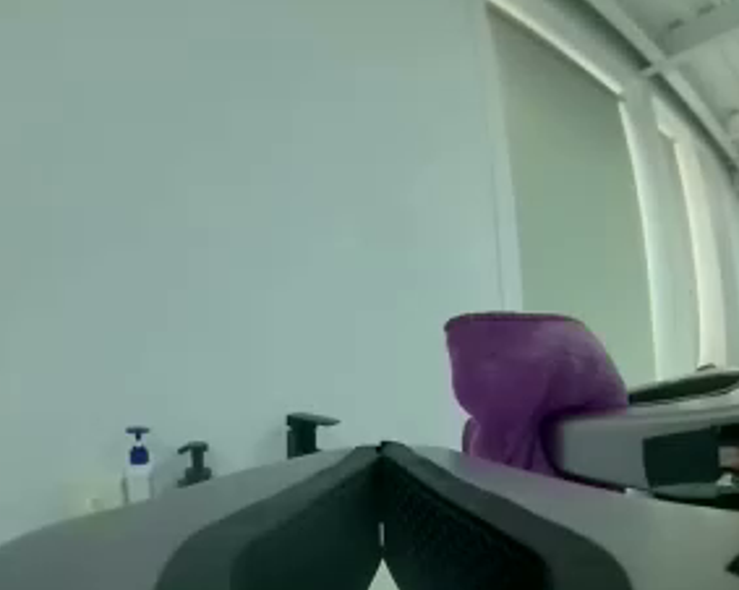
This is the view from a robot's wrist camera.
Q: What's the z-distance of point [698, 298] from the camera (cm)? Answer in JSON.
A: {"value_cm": 279.0}
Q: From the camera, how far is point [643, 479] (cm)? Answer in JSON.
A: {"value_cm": 13.1}
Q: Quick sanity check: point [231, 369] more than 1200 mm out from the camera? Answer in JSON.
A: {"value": false}
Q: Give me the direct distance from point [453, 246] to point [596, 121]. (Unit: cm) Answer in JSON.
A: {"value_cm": 170.4}
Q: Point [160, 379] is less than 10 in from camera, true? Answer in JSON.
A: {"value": false}
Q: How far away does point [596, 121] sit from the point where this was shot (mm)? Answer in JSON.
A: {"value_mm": 1982}
